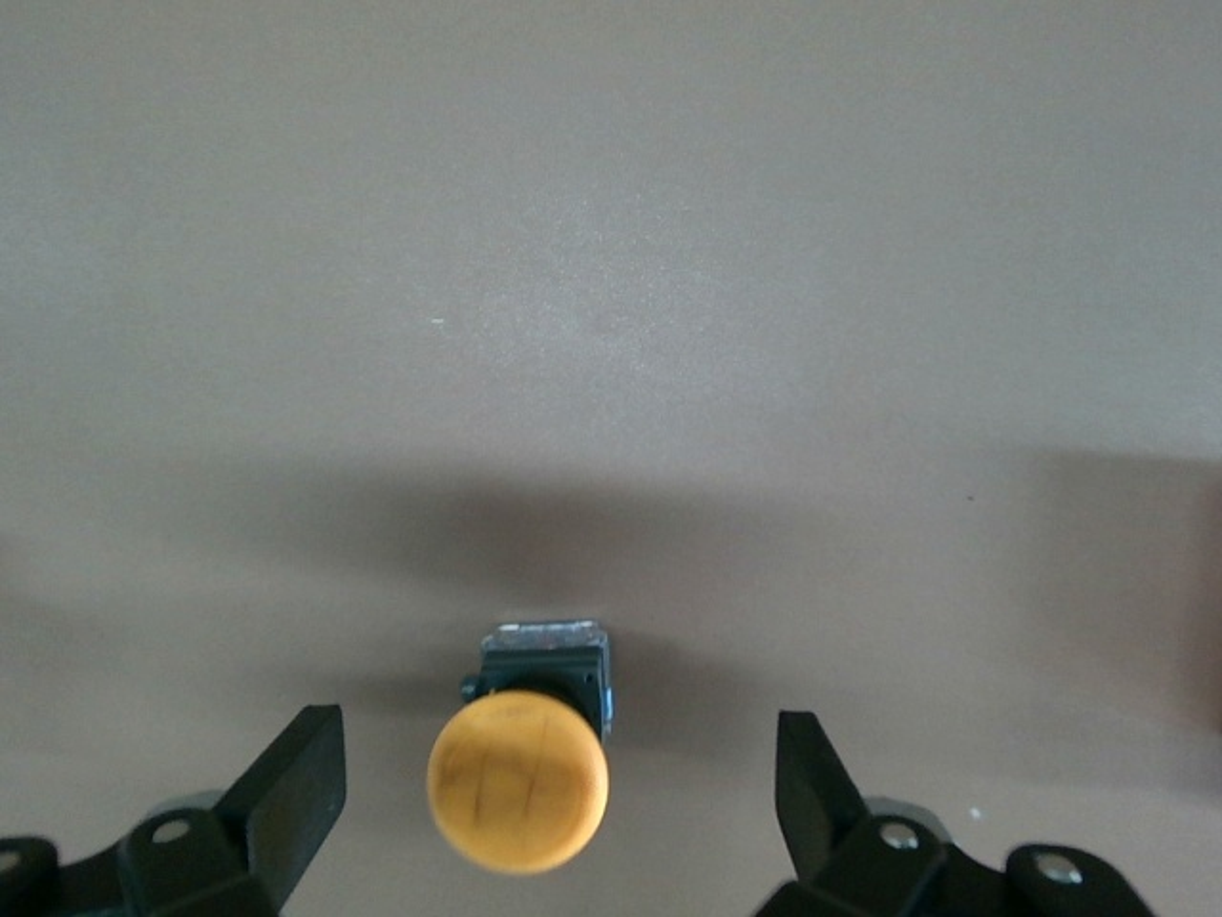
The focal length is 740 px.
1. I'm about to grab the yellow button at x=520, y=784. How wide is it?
Approximately 3.9 cm.
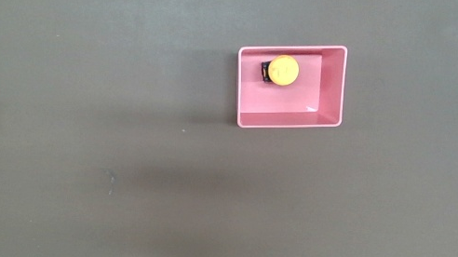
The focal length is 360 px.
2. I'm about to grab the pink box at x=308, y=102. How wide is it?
Approximately 15.1 cm.
